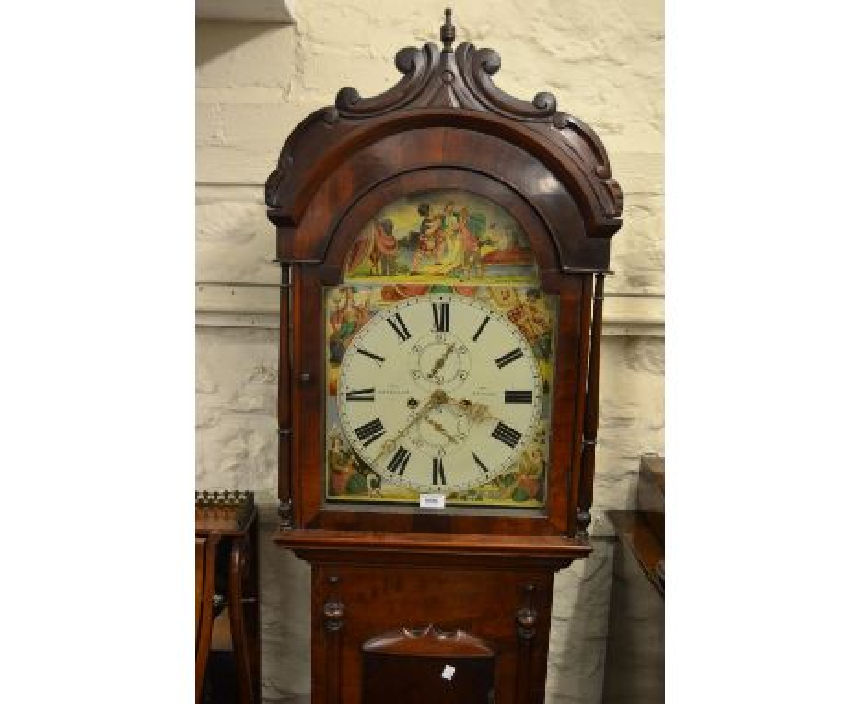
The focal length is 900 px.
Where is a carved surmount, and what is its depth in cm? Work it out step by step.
Pixel: (457, 94)
Endpoints: (314, 113), (601, 142)
Size in pixels = √((601 − 314)² + (142 − 113)²) = 288 px
Real size ≈ 44.3 cm
Depth = focal length × real size / size in pixels = 900 × 44.3 / 288 = 138.4 cm
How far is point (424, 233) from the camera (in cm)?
142.9
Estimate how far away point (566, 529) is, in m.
1.472
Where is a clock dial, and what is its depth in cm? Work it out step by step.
Pixel: (439, 393)
Endpoints: (337, 400), (542, 386)
Size in pixels = √((542 − 337)² + (400 − 386)²) = 205 px
Real size ≈ 33.2 cm
Depth = focal length × real size / size in pixels = 900 × 33.2 / 205 = 145.8 cm
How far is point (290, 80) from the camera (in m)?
1.738
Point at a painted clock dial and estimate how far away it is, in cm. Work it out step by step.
Pixel: (439, 360)
Endpoints: (435, 492), (442, 190)
Size in pixels = √((442 − 435)² + (492 − 190)²) = 302 px
Real size ≈ 48.8 cm
Depth = focal length × real size / size in pixels = 900 × 48.8 / 302 = 145.4 cm
